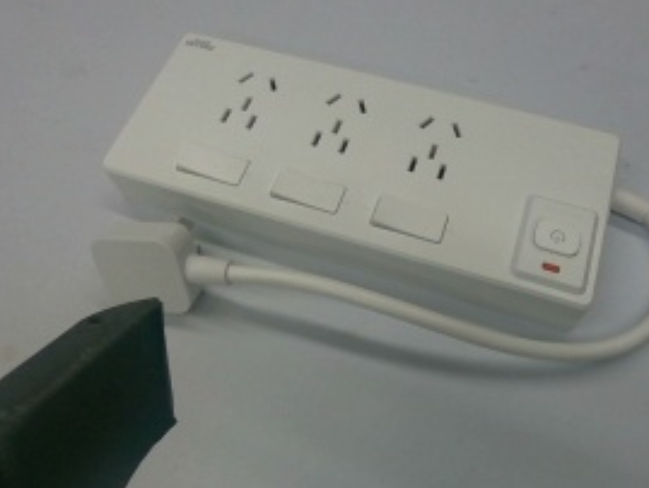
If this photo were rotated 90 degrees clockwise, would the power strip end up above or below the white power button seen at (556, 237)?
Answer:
Above.
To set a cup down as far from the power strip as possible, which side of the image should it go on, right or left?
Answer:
Left.
